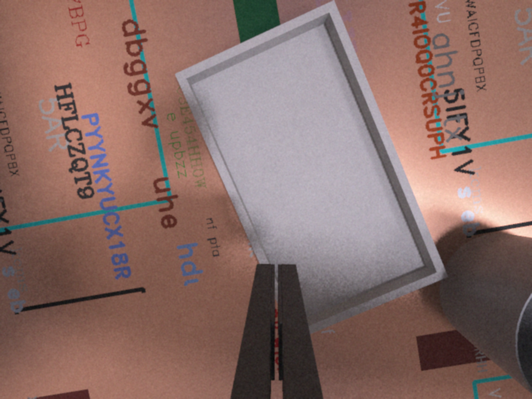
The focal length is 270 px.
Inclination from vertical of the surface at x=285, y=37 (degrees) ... 2
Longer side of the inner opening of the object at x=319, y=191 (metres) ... 0.205
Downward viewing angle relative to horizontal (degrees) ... 86
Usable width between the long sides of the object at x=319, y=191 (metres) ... 0.112
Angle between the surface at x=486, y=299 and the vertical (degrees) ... 1
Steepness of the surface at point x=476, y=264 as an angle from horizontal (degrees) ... 88
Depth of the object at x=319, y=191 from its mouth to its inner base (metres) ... 0.013
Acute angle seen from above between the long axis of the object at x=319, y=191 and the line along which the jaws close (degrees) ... 67
